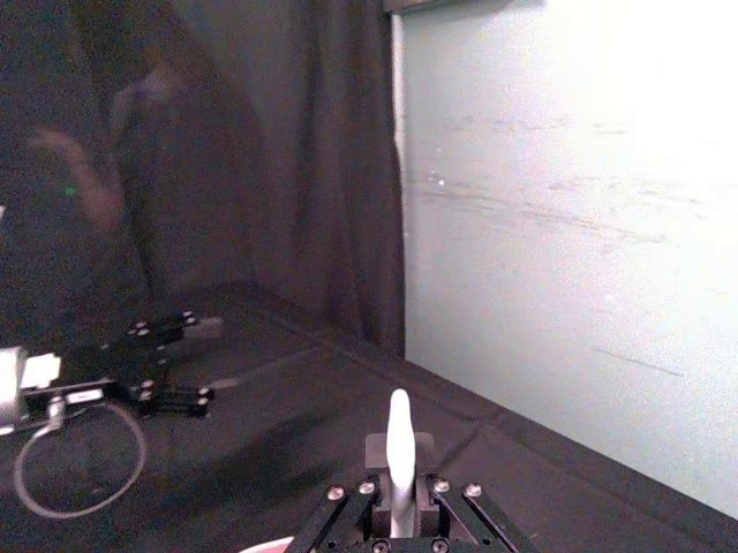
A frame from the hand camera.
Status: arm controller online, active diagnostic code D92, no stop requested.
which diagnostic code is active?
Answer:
D92
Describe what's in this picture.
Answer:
A wrist-camera view of a black-covered work area with dark fabric behind it, a pale scuffed panel on the right, another robot gripper on the left, and a white rounded-tip object at the near gripper.
How far does the spot at column 91, row 530 lie from the point of view of this shot? Round it.
Answer:
37cm
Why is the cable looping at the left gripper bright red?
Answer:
It isn't red, that cable is light grey or whitish.
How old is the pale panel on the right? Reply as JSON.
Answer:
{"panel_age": null, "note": "can't tell from the photo"}
